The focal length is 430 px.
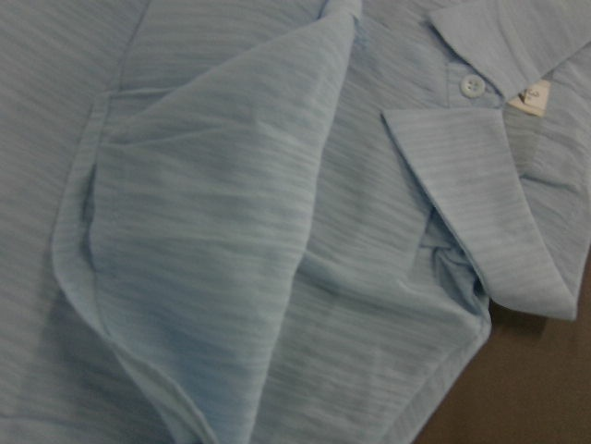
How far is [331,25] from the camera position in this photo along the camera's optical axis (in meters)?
0.18

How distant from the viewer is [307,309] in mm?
169

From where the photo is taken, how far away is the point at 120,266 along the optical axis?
151mm

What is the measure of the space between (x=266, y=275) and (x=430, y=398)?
8.6 cm

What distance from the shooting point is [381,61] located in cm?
20.8

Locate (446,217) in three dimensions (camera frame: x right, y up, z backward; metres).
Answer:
(0.068, 0.001, -0.193)

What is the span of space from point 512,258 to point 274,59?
135 millimetres

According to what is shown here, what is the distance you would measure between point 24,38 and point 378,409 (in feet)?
0.67

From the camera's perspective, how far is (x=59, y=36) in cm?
17.5

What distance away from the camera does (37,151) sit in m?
0.16

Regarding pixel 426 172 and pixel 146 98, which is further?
pixel 426 172

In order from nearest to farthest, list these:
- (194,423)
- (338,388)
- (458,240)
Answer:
(194,423)
(338,388)
(458,240)

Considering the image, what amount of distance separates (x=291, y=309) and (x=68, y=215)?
0.09m

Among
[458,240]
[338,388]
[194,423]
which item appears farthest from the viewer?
[458,240]

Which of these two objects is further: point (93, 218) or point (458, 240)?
point (458, 240)

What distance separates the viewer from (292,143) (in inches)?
6.37

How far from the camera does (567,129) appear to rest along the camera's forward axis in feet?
0.73

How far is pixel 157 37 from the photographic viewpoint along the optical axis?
0.600 feet

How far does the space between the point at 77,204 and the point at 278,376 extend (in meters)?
0.10

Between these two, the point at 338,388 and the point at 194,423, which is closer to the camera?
the point at 194,423

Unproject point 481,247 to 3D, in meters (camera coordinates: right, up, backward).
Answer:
(0.083, -0.012, -0.192)

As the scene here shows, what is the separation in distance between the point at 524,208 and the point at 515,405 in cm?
8.9

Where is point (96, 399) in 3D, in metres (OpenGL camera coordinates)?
(-0.068, -0.061, -0.145)
